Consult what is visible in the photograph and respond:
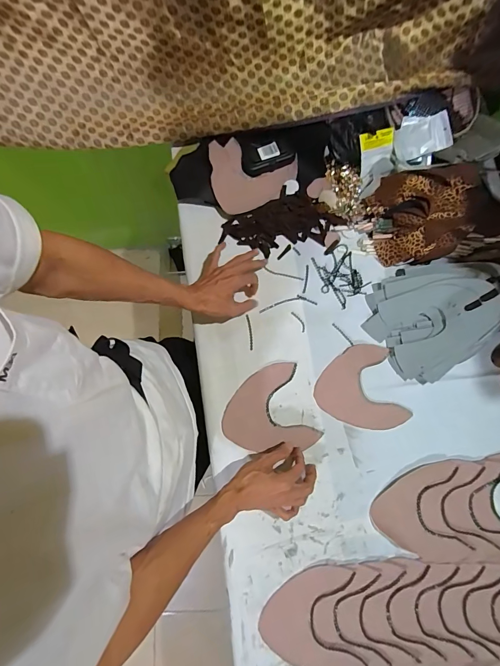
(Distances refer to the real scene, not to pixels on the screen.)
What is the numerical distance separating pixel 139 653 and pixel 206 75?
1.85 metres

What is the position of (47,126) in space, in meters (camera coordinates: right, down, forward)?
(-0.424, -0.433, 0.704)

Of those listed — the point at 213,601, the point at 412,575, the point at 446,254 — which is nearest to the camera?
the point at 412,575

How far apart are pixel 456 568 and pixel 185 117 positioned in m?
1.01

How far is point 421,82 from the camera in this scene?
0.66 meters

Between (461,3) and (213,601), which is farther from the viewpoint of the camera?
(213,601)

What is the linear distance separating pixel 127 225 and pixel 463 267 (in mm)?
1227

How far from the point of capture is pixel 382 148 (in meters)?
0.67

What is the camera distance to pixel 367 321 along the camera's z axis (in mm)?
665

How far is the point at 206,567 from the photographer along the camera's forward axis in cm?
131.9

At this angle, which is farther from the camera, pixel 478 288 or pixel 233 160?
pixel 233 160

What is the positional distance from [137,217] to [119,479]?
1.25 meters

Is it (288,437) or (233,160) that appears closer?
(288,437)

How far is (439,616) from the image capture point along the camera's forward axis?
0.57 metres

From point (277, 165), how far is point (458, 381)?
56.5 cm

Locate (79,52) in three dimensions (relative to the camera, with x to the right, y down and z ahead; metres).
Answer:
(-0.323, -0.532, 0.636)

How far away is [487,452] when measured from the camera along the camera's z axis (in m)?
0.61

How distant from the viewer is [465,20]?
2.062 ft

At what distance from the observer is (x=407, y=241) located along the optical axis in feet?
2.10

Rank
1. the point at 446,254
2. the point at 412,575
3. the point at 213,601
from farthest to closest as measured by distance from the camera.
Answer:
1. the point at 213,601
2. the point at 446,254
3. the point at 412,575

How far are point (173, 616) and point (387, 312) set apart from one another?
139.7 centimetres

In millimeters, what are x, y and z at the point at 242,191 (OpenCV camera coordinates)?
(-15, -293, 696)

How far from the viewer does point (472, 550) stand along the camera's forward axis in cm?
58.1
